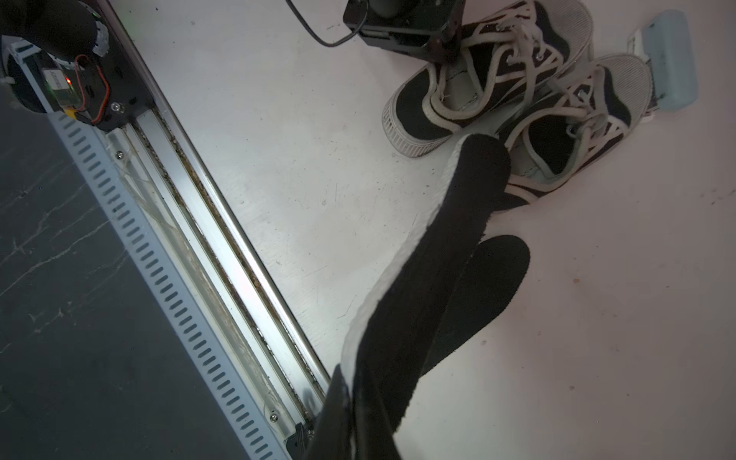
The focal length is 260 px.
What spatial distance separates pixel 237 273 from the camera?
31.8 cm

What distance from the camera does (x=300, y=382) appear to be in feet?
1.06

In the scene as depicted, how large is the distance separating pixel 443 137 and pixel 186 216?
0.31m

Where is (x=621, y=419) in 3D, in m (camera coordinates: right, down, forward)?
(0.342, 0.227, 0.332)

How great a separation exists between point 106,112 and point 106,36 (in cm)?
8.0

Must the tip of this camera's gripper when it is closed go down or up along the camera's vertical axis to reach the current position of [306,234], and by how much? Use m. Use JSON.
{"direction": "up", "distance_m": 0.045}

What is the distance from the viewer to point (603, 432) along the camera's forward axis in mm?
332

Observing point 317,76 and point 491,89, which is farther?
point 317,76

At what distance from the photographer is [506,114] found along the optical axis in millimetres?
284

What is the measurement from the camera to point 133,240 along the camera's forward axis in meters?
0.32

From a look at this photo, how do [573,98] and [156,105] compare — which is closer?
[573,98]

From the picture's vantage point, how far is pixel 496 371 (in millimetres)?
328

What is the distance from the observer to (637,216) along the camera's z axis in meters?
0.33

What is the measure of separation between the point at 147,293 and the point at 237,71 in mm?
276

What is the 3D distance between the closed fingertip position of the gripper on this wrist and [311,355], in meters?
0.25

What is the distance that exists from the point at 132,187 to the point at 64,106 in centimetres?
10.3

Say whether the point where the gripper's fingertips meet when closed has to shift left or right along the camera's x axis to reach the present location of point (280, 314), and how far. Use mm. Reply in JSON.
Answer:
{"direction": "left", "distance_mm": 96}

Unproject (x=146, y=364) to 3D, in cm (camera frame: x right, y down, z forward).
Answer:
(-25.8, 15.4, 31.6)

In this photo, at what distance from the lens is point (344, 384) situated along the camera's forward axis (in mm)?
81

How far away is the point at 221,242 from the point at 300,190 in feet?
0.37

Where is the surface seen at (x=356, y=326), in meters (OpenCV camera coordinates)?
(0.000, 0.036, 0.103)

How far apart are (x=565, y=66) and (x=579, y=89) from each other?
29mm

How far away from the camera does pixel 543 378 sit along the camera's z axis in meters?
0.33

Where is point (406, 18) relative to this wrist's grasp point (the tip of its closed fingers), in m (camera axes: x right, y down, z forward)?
(0.036, -0.195, 0.094)
